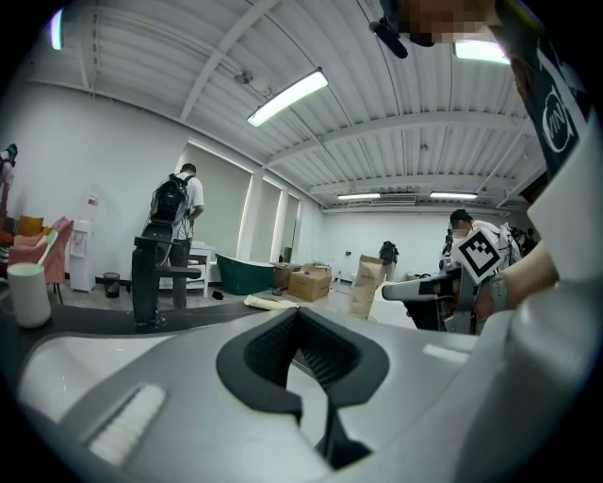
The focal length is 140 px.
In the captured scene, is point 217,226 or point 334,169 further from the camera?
point 334,169

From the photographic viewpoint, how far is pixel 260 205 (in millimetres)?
3295

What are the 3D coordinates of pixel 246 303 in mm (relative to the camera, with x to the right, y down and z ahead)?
(-179, 210, 430)

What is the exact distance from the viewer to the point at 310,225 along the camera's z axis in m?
4.825

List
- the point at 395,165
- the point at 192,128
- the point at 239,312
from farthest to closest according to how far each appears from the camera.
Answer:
the point at 395,165
the point at 192,128
the point at 239,312

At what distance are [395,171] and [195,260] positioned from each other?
4131 mm

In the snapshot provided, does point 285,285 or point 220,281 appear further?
point 285,285

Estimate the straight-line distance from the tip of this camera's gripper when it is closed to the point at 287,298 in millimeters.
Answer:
2714

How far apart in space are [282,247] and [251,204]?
163.1 centimetres

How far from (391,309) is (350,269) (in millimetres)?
3311

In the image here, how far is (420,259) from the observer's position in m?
3.325

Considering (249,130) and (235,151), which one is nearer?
(249,130)

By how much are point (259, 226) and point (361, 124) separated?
288.4 centimetres

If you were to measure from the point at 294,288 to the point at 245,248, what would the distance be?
1342mm

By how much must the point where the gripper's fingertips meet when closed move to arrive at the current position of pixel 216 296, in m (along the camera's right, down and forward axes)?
(-1.328, 0.837, 1.839)

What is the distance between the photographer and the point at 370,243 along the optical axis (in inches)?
164.17

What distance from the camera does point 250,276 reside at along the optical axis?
7.826 feet

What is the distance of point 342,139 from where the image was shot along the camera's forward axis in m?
1.867

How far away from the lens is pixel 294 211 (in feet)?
14.411

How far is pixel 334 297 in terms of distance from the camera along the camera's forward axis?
9.988 feet

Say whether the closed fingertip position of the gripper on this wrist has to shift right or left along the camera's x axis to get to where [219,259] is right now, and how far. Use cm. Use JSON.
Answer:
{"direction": "left", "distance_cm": 136.9}

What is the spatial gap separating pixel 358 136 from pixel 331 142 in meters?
0.449

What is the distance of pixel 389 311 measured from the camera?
124.1 centimetres

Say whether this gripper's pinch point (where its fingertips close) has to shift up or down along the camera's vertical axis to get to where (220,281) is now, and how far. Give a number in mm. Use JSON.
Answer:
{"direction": "down", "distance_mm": 728}

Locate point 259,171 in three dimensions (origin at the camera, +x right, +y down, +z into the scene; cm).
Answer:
(-95.2, -159.3, 304.2)

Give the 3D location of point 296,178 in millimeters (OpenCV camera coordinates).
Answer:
(-120, -1672, 3705)

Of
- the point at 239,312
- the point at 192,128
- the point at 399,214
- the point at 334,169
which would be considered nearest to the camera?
the point at 239,312
